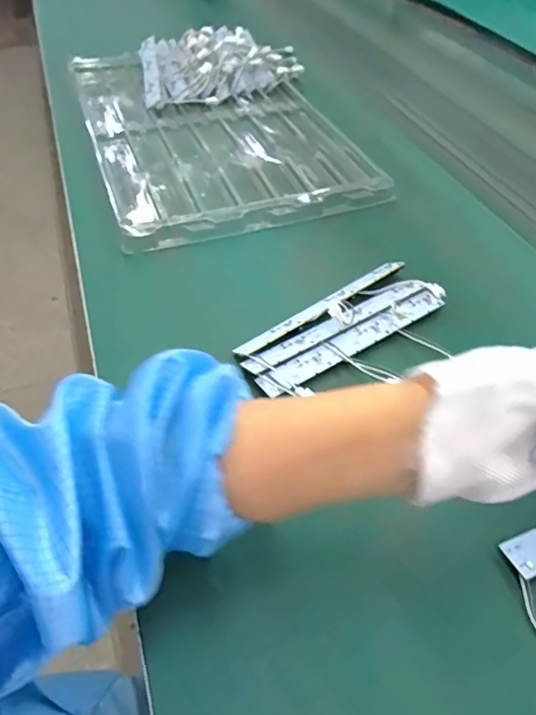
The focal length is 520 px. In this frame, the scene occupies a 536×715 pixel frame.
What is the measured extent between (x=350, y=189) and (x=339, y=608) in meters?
0.448

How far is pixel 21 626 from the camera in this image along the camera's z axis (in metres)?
0.262

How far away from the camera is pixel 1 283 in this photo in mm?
1506

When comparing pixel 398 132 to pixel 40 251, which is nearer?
pixel 398 132

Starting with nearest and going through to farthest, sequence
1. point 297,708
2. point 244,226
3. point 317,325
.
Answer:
1. point 297,708
2. point 317,325
3. point 244,226

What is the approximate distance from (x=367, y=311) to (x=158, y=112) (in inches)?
18.50

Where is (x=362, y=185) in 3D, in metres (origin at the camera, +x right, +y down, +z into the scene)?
(0.108, -0.196, 0.591)

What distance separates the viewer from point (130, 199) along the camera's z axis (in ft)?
1.980

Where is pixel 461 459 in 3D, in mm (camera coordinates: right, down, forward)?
(95, 50, 254)

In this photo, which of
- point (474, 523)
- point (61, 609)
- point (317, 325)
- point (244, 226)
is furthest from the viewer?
point (244, 226)

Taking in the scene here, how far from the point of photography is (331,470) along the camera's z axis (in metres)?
0.266

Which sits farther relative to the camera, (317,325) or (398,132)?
(398,132)

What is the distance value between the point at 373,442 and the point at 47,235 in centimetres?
155.4

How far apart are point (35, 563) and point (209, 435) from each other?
0.093m

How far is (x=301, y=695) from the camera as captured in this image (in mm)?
290

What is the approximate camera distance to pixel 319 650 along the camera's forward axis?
300 millimetres

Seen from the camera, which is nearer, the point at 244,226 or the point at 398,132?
the point at 244,226

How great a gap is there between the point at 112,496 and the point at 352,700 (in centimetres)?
17.9

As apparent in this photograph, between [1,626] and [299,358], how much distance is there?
10.59 inches

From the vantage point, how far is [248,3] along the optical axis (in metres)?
1.171

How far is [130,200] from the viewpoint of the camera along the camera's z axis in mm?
603

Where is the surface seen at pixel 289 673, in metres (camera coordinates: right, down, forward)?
(0.012, 0.180, 0.295)

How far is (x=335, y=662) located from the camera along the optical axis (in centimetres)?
29.6
